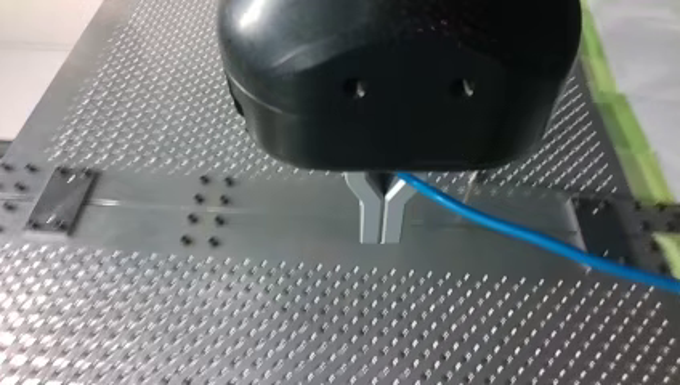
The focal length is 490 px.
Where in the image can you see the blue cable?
[514,233]

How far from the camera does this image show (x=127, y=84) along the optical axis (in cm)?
70.1

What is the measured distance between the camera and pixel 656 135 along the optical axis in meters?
0.676

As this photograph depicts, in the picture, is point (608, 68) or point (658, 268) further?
point (608, 68)

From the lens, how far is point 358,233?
0.558m

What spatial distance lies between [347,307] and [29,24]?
1.821 meters

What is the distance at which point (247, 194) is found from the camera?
58.6 cm

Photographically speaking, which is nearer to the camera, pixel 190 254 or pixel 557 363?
pixel 557 363

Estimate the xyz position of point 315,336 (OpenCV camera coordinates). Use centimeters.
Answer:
(-3.0, 12.7, 48.1)

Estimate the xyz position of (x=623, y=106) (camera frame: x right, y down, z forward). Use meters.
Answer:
(0.402, -0.146, 0.709)

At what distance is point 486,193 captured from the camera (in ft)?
1.969

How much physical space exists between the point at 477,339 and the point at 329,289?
0.512 feet

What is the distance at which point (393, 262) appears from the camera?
53.5 centimetres

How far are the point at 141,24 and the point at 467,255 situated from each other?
0.635 meters

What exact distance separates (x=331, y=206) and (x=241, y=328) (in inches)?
6.98

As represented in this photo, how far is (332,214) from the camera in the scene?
57.2 centimetres

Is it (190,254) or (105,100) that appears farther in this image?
(105,100)

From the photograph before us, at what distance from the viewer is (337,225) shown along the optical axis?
0.563 meters
